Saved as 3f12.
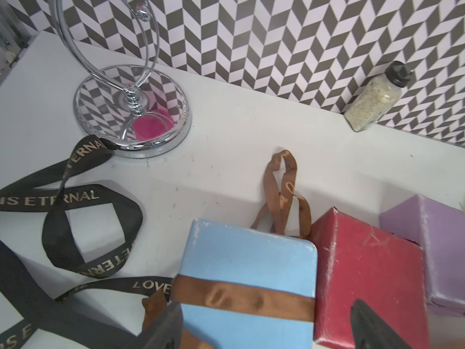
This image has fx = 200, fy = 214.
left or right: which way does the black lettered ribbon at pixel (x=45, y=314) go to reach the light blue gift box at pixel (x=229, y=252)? right
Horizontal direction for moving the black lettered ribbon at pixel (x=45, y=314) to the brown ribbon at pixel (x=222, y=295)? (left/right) right
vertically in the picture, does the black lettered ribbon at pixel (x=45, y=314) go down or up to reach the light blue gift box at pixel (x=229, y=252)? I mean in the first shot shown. up
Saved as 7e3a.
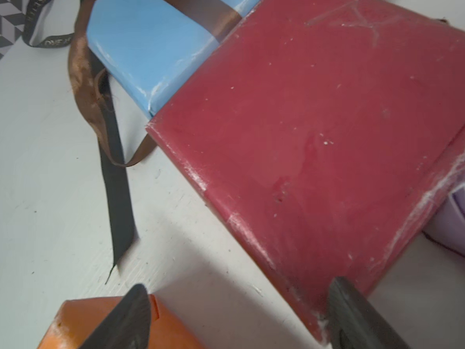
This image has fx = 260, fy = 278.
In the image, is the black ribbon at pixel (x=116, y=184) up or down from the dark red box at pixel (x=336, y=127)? down
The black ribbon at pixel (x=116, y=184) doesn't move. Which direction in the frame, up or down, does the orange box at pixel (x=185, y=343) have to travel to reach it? up
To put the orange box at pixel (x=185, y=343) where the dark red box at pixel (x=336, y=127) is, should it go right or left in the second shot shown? right
